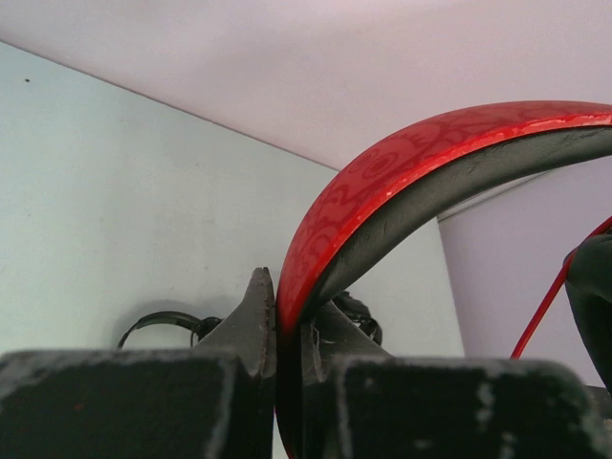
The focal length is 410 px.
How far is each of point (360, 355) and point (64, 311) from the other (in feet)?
1.50

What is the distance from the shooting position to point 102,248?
1.592 ft

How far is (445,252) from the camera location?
39.31 inches

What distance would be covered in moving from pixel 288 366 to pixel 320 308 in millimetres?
16

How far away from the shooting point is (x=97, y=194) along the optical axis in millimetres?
505

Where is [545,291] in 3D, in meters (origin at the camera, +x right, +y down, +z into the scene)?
(0.465, 0.120, 0.803)

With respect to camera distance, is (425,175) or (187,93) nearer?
(425,175)

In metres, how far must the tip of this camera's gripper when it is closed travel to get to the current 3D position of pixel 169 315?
0.38

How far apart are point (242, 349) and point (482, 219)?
95.8 cm

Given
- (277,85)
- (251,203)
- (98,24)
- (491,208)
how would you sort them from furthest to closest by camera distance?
(491,208), (251,203), (277,85), (98,24)

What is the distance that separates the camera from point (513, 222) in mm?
881

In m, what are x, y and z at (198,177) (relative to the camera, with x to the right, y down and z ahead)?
(-0.160, -0.077, 0.609)

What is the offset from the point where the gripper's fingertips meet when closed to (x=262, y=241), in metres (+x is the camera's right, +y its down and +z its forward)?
(-0.062, 0.001, 0.490)

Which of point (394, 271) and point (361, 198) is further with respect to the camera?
point (394, 271)

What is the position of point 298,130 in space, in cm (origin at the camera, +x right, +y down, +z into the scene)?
(-1.3, -16.9, 70.5)

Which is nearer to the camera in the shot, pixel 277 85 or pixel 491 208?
pixel 277 85

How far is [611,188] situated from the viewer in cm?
75.4

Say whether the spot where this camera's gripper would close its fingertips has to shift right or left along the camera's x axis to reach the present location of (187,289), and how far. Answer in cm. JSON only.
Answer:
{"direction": "left", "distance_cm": 14.9}

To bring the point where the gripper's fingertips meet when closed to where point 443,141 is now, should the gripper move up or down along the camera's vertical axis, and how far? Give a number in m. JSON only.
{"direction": "up", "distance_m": 0.038}

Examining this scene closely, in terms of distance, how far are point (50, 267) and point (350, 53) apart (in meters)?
0.46

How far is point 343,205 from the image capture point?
0.10 meters

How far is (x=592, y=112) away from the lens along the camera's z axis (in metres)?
0.09

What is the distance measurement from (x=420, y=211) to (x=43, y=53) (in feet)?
2.01

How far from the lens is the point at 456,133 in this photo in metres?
0.09

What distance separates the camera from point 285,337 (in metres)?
0.10

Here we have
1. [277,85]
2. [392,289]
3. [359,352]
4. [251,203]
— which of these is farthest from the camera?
[392,289]

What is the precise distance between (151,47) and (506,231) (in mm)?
769
